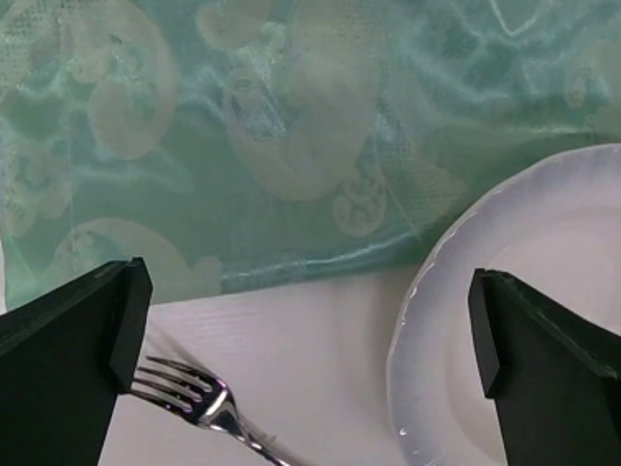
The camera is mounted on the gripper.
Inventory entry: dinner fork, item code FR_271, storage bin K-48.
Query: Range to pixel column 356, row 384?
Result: 33.9 cm
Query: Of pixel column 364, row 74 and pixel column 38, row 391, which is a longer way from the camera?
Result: Pixel column 364, row 74
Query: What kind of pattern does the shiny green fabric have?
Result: The green fabric has a pattern of pale, curling swirls.
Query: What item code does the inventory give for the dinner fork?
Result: The item code for the dinner fork is FR_271.
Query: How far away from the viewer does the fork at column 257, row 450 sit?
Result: 33.6 cm
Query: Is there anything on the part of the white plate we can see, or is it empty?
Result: The visible part of the plate is empty.
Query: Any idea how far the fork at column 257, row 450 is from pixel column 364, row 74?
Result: 19.5 cm
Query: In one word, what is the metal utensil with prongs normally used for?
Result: Eating
